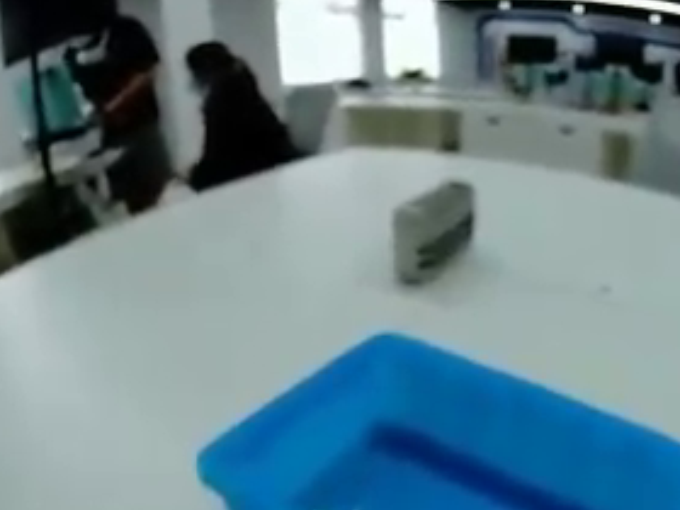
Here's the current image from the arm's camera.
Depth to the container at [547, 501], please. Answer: The camera is 200 millimeters from the container at [547, 501].
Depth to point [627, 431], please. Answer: The camera is 177 millimeters from point [627, 431].
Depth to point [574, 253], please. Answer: The camera is 509 millimeters from point [574, 253].
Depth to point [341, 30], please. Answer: The camera is 4982 millimeters from point [341, 30].
